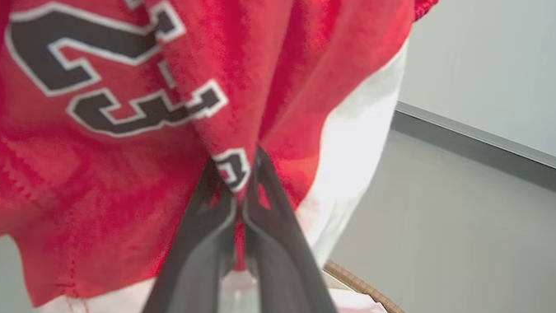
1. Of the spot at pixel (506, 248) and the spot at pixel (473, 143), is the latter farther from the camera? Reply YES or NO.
YES
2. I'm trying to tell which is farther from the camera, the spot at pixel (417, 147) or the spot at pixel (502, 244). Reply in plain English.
Comparing the spot at pixel (502, 244) and the spot at pixel (417, 147), the more distant object is the spot at pixel (417, 147).
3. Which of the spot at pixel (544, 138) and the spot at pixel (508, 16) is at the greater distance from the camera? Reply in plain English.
Between the spot at pixel (544, 138) and the spot at pixel (508, 16), the greater distance from the camera belongs to the spot at pixel (544, 138).
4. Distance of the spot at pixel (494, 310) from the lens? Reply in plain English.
The spot at pixel (494, 310) lies at roughly 0.540 m from the camera.
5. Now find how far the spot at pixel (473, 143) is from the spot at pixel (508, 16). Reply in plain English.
The direct distance between the spot at pixel (508, 16) and the spot at pixel (473, 143) works out to 0.264 m.
